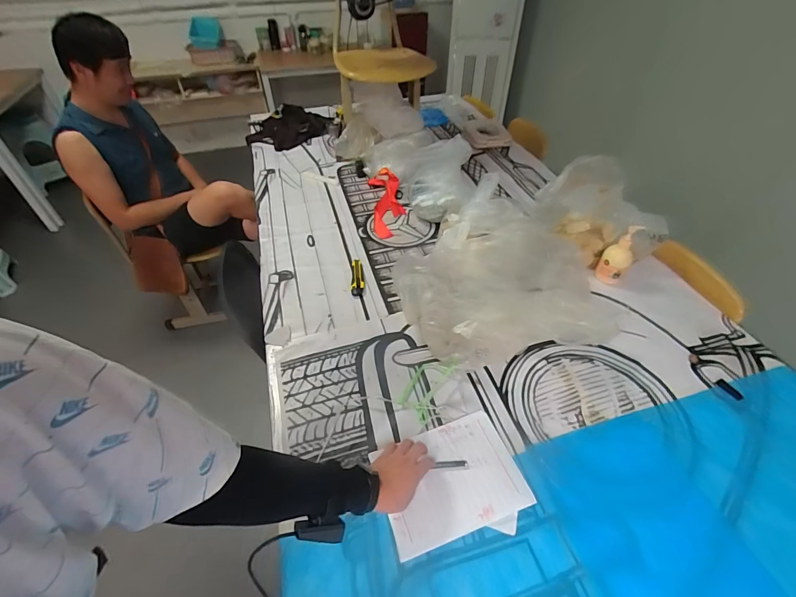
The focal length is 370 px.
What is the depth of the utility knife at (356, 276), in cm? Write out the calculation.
Edge pixels: (357, 259), (357, 297)
True size across the line of sight ~ 10.9 cm
Size in pixels = 297 - 259 = 38 px
Depth = focal length * true size / size in pixels = 370 * 10.9 / 38 = 106.1 cm
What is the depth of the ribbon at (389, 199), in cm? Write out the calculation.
Edge pixels: (383, 167), (390, 237)
True size across the line of sight ~ 24.8 cm
Size in pixels = sqrt((390 - 383)**2 + (237 - 167)**2) = 70 px
Depth = focal length * true size / size in pixels = 370 * 24.8 / 70 = 131.1 cm
